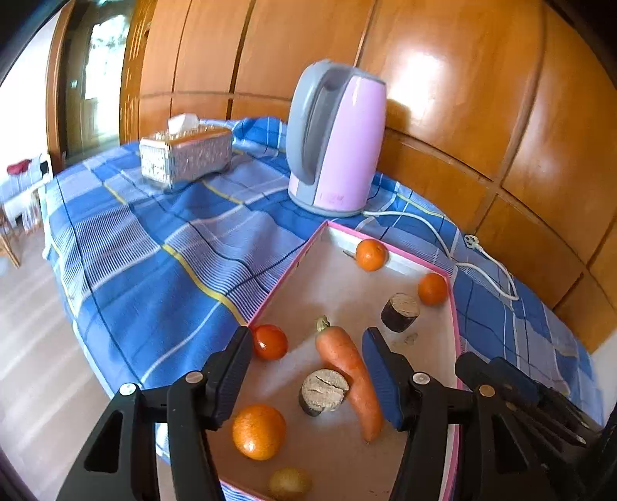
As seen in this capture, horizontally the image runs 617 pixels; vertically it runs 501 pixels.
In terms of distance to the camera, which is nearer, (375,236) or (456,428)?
(456,428)

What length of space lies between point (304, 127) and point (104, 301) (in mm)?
301

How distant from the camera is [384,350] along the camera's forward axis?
0.10 meters

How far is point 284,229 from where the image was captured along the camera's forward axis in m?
0.33

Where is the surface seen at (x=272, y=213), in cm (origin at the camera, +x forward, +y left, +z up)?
(35.4, 5.2, 8.4)

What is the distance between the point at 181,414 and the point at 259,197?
0.37 metres

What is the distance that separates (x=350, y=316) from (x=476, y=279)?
0.903ft

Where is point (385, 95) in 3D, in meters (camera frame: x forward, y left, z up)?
(0.276, -0.121, 0.264)

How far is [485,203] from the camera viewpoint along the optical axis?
0.41 meters

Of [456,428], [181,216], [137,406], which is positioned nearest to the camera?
[137,406]

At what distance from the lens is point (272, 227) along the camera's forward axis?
0.32m

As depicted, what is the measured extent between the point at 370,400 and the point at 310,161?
1.019 feet

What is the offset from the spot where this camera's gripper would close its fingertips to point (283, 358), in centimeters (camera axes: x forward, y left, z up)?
(5.4, 1.8, -4.0)

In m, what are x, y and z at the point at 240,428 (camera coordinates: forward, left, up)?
(0.115, 0.040, -0.096)

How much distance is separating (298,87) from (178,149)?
227mm

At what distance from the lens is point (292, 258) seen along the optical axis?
0.29m

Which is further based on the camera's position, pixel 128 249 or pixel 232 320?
pixel 128 249

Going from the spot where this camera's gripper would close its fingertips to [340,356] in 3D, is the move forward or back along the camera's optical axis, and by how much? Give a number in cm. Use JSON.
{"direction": "forward", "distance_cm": 3.9}

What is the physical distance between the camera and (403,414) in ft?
0.20

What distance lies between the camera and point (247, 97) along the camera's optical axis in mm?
558

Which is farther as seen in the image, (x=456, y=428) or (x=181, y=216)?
(x=181, y=216)

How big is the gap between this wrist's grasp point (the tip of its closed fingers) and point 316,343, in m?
0.06

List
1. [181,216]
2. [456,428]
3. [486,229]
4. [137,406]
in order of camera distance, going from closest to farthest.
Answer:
1. [137,406]
2. [456,428]
3. [181,216]
4. [486,229]

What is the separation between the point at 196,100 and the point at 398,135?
703mm

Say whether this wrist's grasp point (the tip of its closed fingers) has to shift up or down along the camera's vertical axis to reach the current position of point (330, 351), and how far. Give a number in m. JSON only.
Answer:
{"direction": "down", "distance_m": 0.029}

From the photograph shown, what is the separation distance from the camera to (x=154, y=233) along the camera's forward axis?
0.891 ft

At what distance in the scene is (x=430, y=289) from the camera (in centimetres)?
25.4
